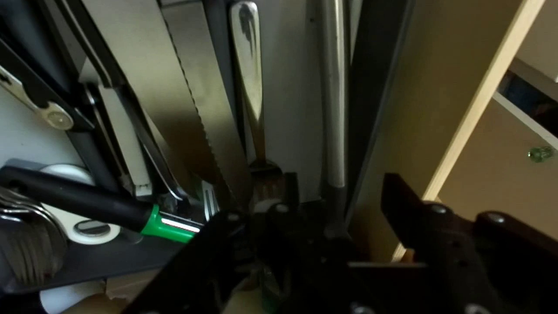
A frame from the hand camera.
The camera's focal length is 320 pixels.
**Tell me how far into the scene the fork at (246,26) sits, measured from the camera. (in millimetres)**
213

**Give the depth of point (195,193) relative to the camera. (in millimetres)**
289

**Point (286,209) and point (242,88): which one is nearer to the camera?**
point (286,209)

